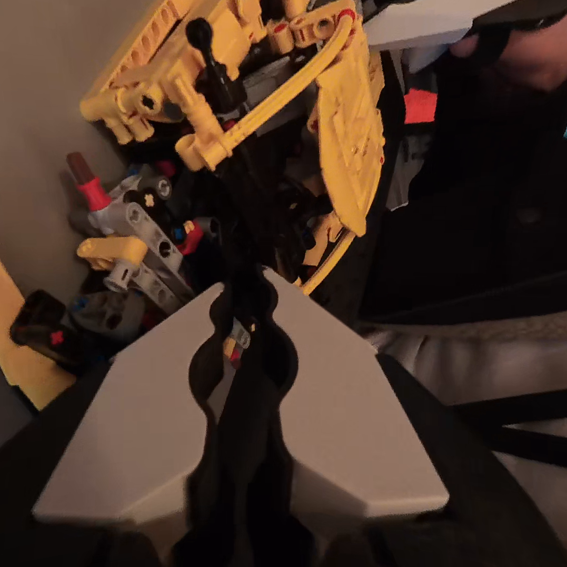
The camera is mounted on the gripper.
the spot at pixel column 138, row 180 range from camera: 5.3 in
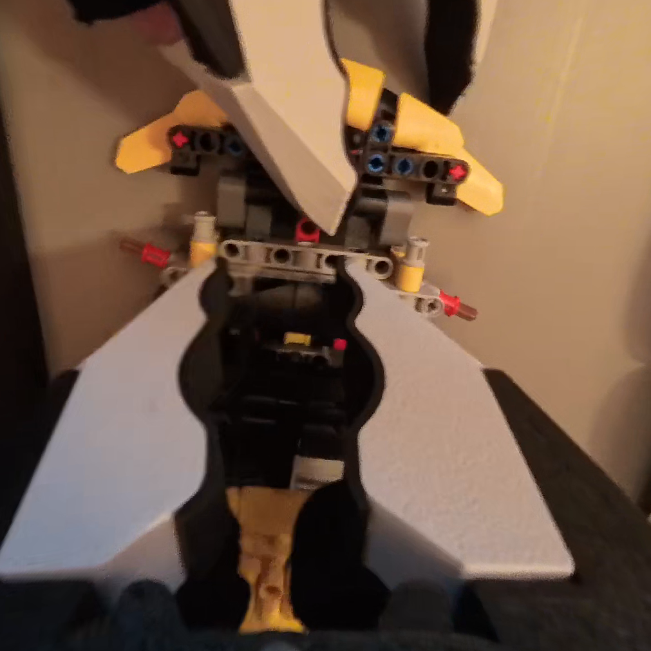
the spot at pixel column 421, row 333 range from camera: 4.1 in
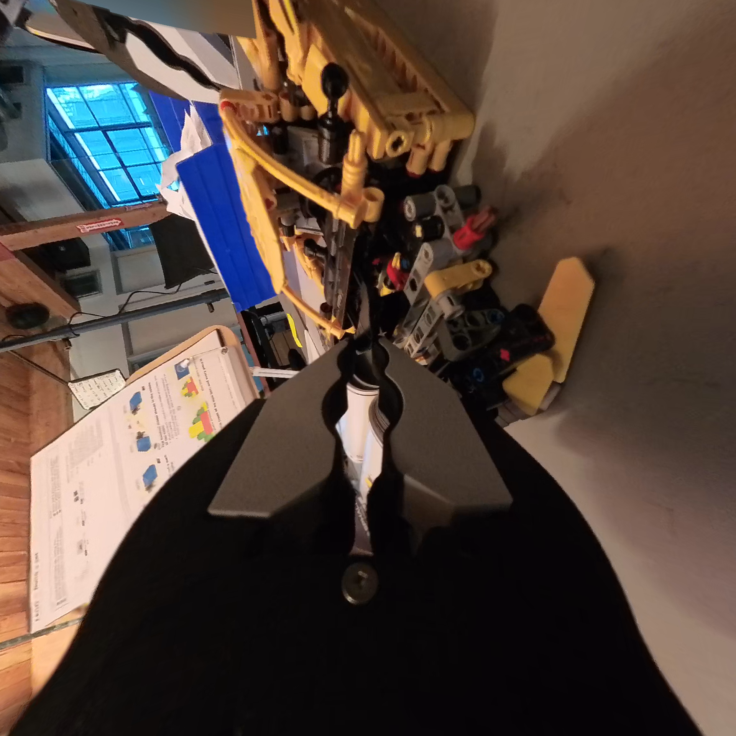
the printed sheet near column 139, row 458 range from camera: 19.0 in
